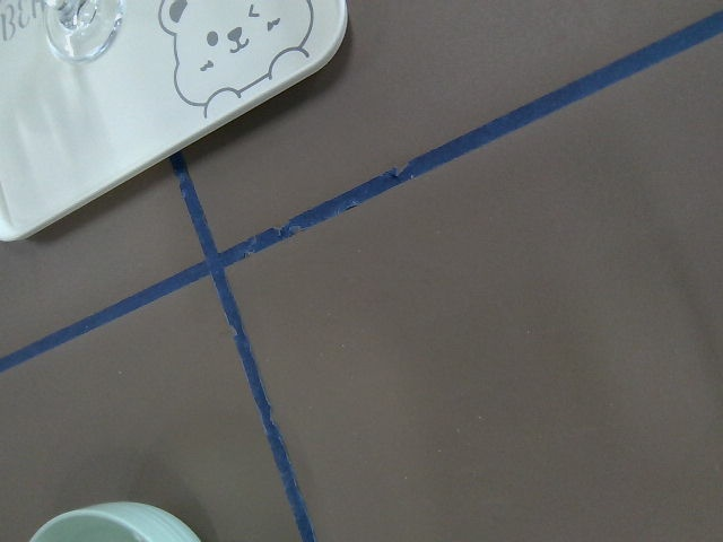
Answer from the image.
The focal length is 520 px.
camera-nearest of the spot at (506,280) and the spot at (158,201): the spot at (506,280)
depth reading for the spot at (28,250): 38.7 centimeters
camera depth of the spot at (80,421): 37.2 centimeters
3D distance between the spot at (569,436) and the spot at (28,250): 38.7 centimeters
the spot at (569,436) depth value: 26.8 centimeters
range the spot at (376,45) to the spot at (158,201): 17.4 centimeters
depth separation the spot at (678,297) to the spot at (376,45): 4.8 centimeters
